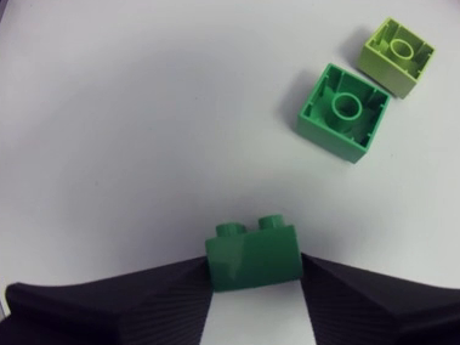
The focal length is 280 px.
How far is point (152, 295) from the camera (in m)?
0.066
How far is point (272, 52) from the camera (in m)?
0.140
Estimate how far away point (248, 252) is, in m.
0.118
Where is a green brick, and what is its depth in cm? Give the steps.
Pixel: (253, 254)
Edge pixels: (208, 261), (298, 245)
Size in the image = sqrt((298 - 208)**2 + (261 - 245)**2) = 91 px
Real size ~ 4.0 cm
Depth = focal length * real size / size in the image = 280 * 4.0 / 91 = 12.3 cm
